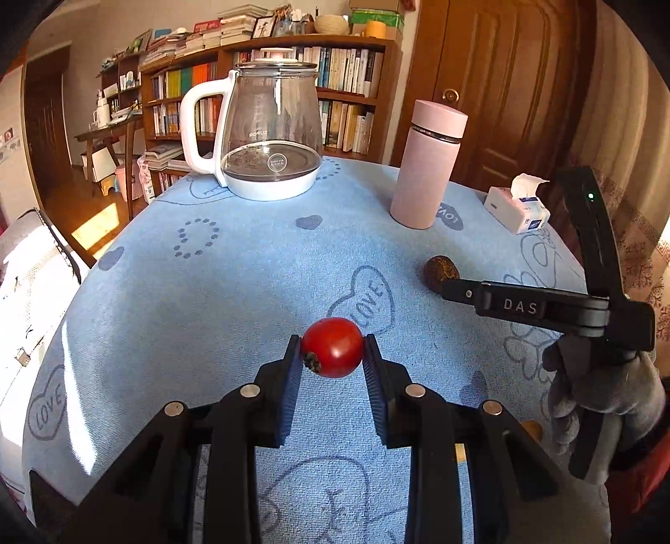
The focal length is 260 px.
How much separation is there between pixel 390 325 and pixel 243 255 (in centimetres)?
15.4

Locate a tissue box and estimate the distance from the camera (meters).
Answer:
(520, 209), 0.346 meters

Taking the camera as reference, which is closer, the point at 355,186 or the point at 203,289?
the point at 203,289

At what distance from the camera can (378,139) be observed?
3.286 ft

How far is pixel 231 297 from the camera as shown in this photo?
209mm

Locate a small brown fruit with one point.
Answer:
[531,428]

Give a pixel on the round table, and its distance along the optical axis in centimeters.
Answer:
(188, 293), 20.2 centimeters

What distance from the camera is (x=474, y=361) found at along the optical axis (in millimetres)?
194

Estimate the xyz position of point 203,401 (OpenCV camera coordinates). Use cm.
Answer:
(-8.8, 8.6, 14.5)

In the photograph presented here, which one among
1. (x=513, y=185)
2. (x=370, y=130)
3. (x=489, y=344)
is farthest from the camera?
(x=370, y=130)

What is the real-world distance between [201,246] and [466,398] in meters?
0.285

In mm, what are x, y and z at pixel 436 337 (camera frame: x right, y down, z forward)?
(90, 54, 208)

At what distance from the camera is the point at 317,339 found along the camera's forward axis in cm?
10.9

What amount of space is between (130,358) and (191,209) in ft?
0.669

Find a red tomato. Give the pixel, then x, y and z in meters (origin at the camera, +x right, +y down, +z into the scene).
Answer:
(333,348), at (0.000, 0.031, 0.107)

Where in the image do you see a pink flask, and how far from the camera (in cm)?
[426,166], 26.9 cm

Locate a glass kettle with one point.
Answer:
(268, 138)

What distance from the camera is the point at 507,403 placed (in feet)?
0.540

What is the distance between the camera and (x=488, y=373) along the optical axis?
186 millimetres

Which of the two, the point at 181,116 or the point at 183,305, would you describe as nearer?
the point at 183,305

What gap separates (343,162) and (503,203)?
0.307 m

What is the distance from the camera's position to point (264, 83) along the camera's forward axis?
241mm

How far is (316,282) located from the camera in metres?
0.237
